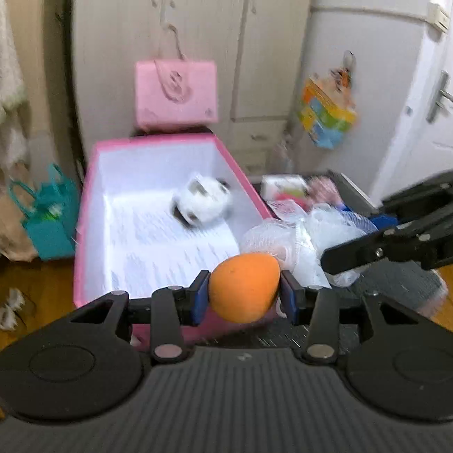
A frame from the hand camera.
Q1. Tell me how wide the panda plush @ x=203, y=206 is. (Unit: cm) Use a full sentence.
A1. The span of the panda plush @ x=203, y=206 from edge to edge is 8.4 cm.

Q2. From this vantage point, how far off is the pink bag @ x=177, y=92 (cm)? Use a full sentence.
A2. Relative to the camera, the pink bag @ x=177, y=92 sits at a depth of 89.1 cm.

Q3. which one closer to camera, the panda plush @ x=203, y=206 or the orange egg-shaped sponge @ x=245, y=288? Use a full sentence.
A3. Of the orange egg-shaped sponge @ x=245, y=288 and the panda plush @ x=203, y=206, the one nearer the lens is the orange egg-shaped sponge.

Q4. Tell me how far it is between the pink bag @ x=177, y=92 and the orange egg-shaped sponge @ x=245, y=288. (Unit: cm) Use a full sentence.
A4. As the crow flies, the pink bag @ x=177, y=92 to the orange egg-shaped sponge @ x=245, y=288 is 94.8 cm.

